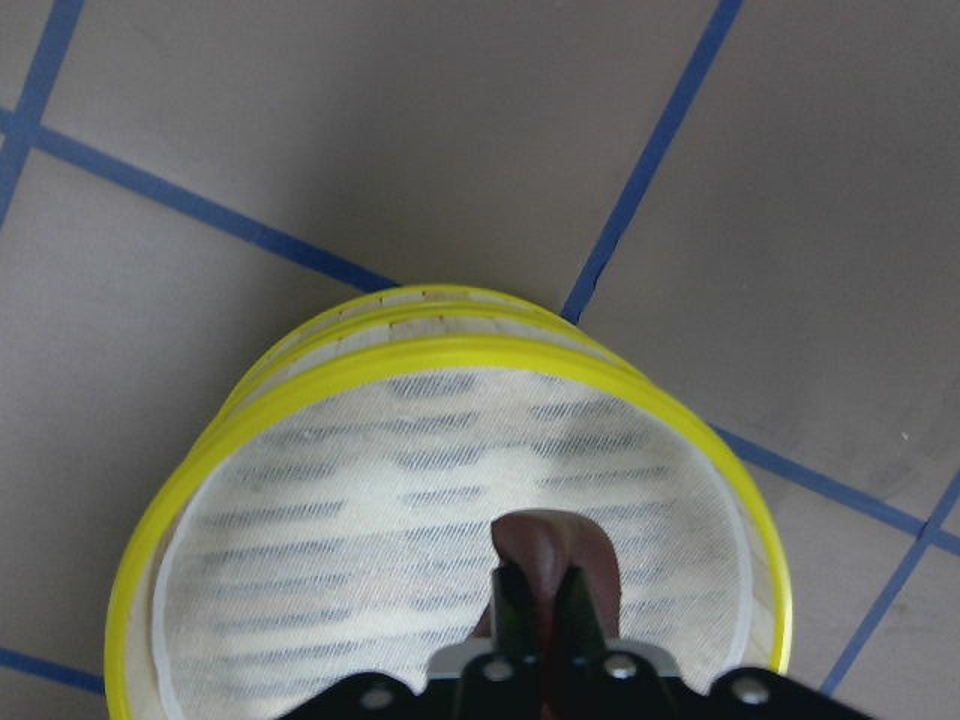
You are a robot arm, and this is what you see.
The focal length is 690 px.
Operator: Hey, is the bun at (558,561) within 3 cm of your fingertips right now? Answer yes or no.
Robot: Yes
